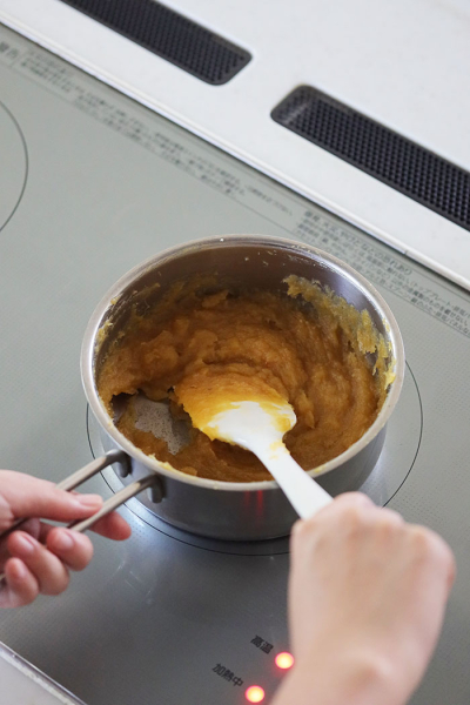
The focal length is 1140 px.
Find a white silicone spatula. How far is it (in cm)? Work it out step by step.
Position in the image: (268, 448)
Edges: (208, 400), (322, 505)
Apparent span = sqrt((322 - 208)**2 + (505 - 400)**2) = 155 px
Real span ~ 8.1 cm
Depth = focal length * real span / apparent span = 1140 * 8.1 / 155 = 59.6 cm
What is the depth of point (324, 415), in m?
0.629
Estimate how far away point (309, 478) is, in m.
0.524
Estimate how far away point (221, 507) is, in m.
0.542
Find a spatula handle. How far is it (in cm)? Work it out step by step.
Position in the image: (295, 483)
Edges: (266, 450), (319, 509)
Apparent span = sqrt((319 - 266)**2 + (509 - 450)**2) = 79 px
Real span ~ 3.6 cm
Depth = focal length * real span / apparent span = 1140 * 3.6 / 79 = 51.9 cm
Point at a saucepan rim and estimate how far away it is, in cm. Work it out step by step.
Position in the image: (230, 242)
Edges: (80, 364), (402, 341)
Apparent span = sqrt((402 - 80)**2 + (364 - 341)**2) = 323 px
Real span ~ 16.6 cm
Depth = focal length * real span / apparent span = 1140 * 16.6 / 323 = 58.6 cm
